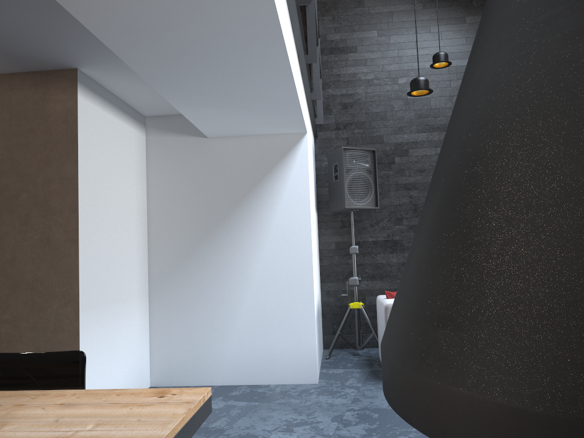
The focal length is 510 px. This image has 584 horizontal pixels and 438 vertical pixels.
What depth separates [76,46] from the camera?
317 centimetres

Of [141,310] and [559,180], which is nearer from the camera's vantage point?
[559,180]

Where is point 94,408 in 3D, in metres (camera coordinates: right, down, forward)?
(-0.55, 0.53, 1.42)

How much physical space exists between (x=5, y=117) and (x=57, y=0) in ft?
5.72

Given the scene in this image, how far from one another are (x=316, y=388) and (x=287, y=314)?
2.20ft

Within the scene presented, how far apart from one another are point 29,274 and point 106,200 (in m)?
0.77

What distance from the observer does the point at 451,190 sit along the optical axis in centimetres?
87

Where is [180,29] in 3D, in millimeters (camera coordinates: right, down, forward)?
(-541, -916, 2456)

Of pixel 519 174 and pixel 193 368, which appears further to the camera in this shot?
pixel 193 368

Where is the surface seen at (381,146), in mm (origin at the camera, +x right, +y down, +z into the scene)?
(1086, -872, 6153)

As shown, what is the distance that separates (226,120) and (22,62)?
148cm

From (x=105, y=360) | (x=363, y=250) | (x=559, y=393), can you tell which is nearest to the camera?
(x=559, y=393)

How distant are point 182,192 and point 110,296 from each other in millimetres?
1218

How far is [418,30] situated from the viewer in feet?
20.4

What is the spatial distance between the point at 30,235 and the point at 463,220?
337 cm

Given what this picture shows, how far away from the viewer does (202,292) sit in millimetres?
4588

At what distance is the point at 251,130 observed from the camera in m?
4.45

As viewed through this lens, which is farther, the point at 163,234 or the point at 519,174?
the point at 163,234

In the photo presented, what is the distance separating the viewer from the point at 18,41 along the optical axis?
10.1 ft

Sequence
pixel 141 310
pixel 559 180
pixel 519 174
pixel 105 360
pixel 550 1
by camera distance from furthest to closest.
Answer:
pixel 141 310 > pixel 105 360 > pixel 550 1 > pixel 519 174 > pixel 559 180

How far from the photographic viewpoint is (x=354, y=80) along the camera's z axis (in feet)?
20.5

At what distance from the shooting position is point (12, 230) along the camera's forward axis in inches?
137

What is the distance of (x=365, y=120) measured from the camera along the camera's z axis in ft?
20.3
